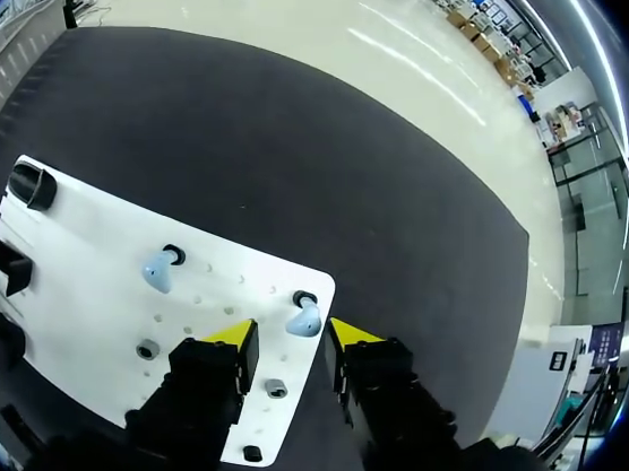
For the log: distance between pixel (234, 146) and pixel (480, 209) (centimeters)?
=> 26.1 centimeters.
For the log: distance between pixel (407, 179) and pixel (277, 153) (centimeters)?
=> 11.3 centimeters.
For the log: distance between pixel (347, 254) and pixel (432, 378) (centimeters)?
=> 14.7 centimeters.
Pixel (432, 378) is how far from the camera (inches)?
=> 6.7 inches.
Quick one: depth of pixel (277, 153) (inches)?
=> 6.2 inches.
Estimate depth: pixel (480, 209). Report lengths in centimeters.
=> 22.9 centimeters.
